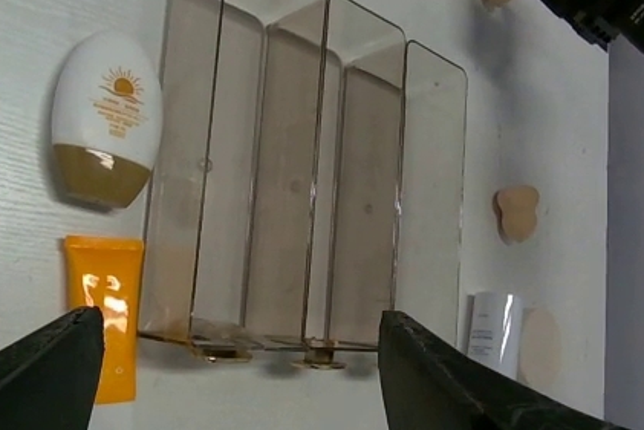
Tapping the white bottle at (x=109, y=92) on its left edge sends it which way, away from the centre or toward the centre of the image? Return JSON.
=> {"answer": "toward the centre"}
As the camera sees it, are both 'the gripper isn't right of the orange tube at (x=103, y=265)' and 'the orange tube at (x=103, y=265) isn't left of the gripper' true? Return JSON.
=> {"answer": "no"}
If you index the photo as a matrix with rows counted from the top, does the orange tube at (x=103, y=265) sit in a later row than the white bottle at (x=109, y=92)? Return JSON.
=> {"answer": "yes"}
Would it be wrong to say the orange tube at (x=103, y=265) is in the right half of the picture? Return JSON.
=> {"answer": "yes"}
